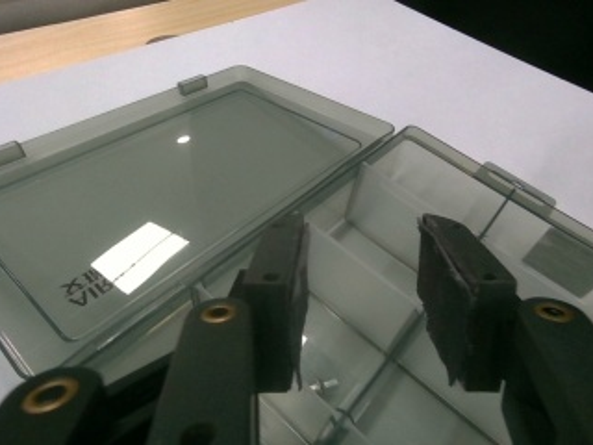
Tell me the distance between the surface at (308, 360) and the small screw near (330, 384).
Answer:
Close to 1.3 centimetres.
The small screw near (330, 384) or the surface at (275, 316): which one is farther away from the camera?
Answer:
It's the small screw near (330, 384).
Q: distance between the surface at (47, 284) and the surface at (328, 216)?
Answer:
They're about 12.7 centimetres apart.
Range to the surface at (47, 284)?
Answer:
Approximately 16.9 centimetres.
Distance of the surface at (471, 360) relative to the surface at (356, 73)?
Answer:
Roughly 29.9 centimetres in a straight line.
